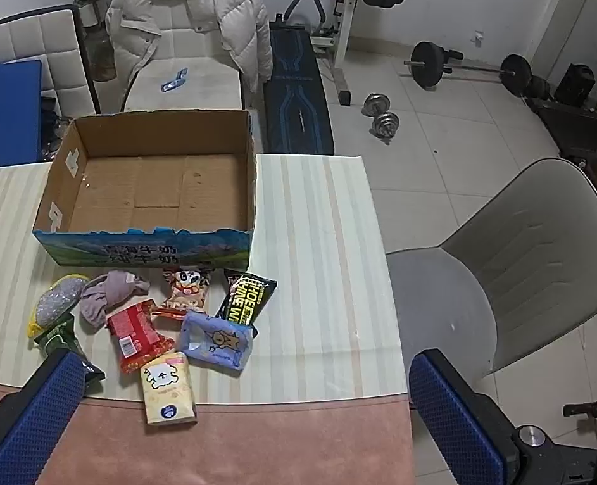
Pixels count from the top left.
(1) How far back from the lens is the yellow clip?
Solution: no yellow clip visible
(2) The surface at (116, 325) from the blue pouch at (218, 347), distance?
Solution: 0.145 metres
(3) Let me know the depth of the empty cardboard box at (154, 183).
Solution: 0.649 metres
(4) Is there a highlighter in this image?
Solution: nope
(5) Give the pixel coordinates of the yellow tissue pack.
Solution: (167, 389)
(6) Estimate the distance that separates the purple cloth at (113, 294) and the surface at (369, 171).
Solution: 1.342 metres
